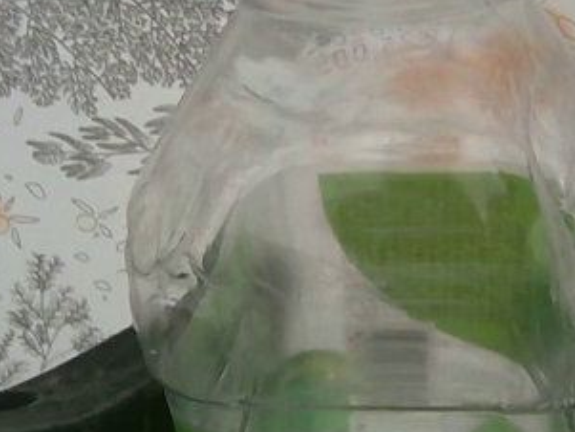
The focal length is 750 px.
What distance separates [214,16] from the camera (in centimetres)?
30.2

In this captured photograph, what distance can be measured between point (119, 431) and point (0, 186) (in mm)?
280

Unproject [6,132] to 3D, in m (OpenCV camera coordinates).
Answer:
(-0.114, -0.035, 0.324)

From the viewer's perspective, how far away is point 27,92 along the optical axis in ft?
1.044

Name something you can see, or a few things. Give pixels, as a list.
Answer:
- short clear bottle (386, 90)

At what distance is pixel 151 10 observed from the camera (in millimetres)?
303

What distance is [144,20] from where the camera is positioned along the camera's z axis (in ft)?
0.999

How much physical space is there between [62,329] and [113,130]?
0.095 m

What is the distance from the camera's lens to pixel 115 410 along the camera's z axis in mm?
76

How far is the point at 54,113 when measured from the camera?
320 mm

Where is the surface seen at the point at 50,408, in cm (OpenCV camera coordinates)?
(-2.3, 1.9, 8.0)

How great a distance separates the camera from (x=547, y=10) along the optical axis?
289 millimetres

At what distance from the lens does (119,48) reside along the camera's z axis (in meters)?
0.309

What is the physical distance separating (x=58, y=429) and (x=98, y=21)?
0.265 m
